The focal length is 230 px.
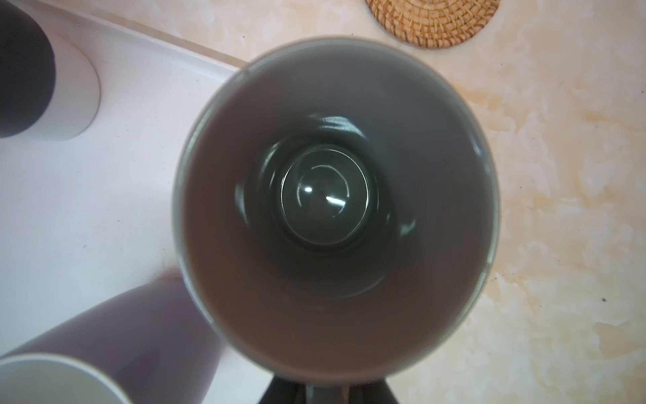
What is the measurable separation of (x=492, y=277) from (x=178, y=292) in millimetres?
230

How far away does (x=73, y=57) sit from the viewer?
0.489 ft

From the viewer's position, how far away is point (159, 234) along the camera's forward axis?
0.17 meters

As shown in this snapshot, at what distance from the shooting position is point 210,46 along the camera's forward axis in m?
0.17

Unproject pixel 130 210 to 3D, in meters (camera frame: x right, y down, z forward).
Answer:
(-0.147, 0.012, 0.170)

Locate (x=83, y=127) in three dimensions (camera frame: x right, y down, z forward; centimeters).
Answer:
(-17.6, -4.5, 16.4)

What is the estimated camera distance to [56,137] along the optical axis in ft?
0.52

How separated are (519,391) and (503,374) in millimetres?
18

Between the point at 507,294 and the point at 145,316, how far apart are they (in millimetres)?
246

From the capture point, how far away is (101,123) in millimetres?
168

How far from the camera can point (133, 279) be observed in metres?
0.17

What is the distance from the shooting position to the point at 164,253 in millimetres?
172

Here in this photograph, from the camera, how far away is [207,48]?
169 mm

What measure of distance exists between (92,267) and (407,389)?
260 mm

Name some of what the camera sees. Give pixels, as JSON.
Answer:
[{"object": "dark grey cup", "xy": [335, 196]}]
